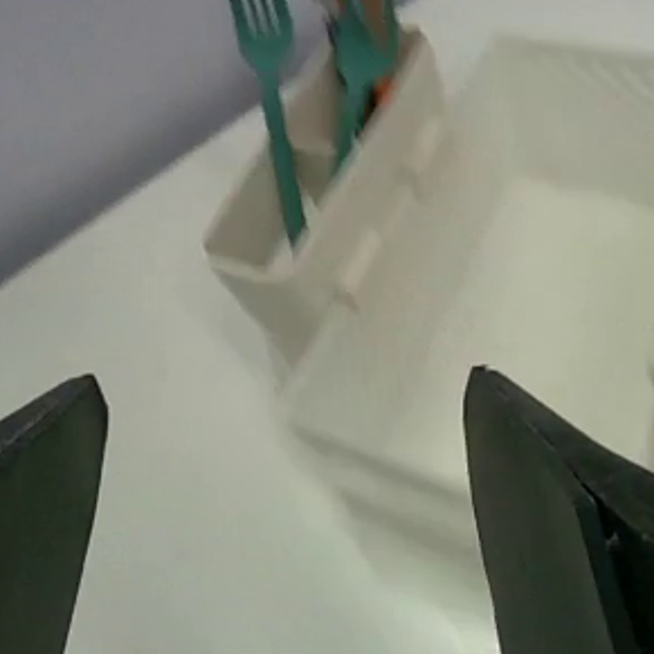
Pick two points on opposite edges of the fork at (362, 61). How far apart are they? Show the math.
Actual span ~ 2.4 cm
Endpoints: (338, 61), (396, 61)
Span in the image = 396 - 338 = 58 px
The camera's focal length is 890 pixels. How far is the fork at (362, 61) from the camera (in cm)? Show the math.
Distance = focal length * actual span / span in the image = 890 * 2.4 / 58 = 36.8 cm
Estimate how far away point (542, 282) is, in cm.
42.0
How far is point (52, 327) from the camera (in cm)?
49.8
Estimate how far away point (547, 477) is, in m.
0.099
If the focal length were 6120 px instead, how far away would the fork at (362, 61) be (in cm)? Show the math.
Distance = focal length * actual span / span in the image = 6120 * 2.4 / 58 = 253.2 cm
